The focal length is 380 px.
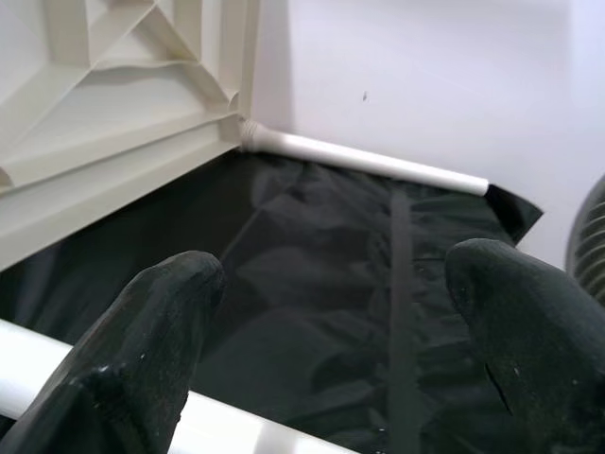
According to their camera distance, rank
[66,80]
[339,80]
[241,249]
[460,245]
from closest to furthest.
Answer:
[460,245] < [66,80] < [241,249] < [339,80]

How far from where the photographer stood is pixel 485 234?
404 mm

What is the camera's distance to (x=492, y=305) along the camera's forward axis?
0.079 meters

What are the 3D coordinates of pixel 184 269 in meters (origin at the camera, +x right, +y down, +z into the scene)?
(-0.025, 0.010, 0.082)

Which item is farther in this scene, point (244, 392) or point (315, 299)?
point (315, 299)

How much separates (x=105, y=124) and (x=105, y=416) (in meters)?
0.289

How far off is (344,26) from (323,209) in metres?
0.246

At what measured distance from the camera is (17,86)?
21.8 centimetres

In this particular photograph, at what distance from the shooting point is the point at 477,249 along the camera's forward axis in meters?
0.089

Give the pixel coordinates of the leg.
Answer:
[27, 369]

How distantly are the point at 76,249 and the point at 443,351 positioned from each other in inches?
10.25

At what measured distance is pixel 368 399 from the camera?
7.76 inches

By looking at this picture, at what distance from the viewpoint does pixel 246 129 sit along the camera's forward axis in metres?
0.492

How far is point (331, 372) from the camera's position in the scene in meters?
0.210

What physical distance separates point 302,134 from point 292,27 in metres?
0.135

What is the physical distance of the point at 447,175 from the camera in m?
0.501

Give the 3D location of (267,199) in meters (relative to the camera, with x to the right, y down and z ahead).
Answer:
(-0.036, -0.025, 0.401)

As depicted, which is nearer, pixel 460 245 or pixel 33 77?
pixel 460 245
